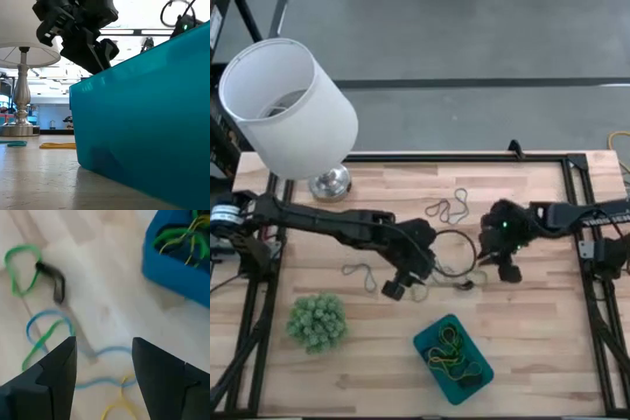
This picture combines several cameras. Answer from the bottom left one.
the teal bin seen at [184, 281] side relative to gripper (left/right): right
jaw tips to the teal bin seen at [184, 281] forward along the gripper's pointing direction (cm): 9
